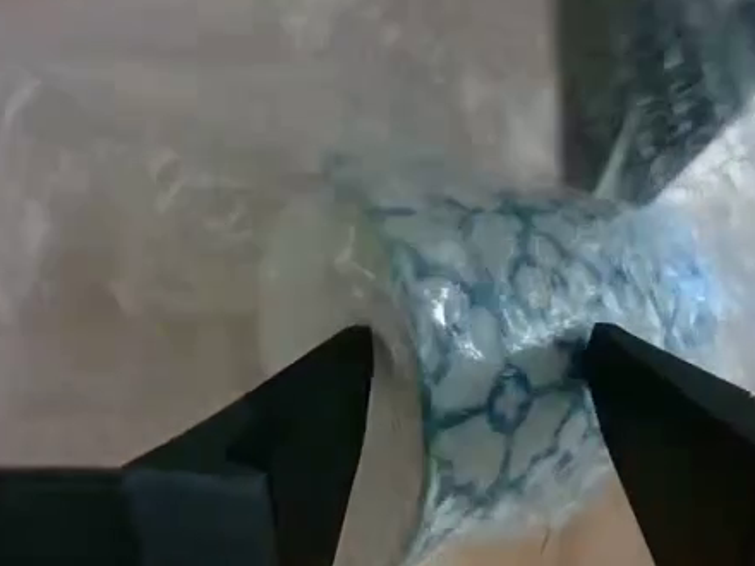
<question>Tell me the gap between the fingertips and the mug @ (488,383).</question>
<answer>Roughly 0.6 in.</answer>
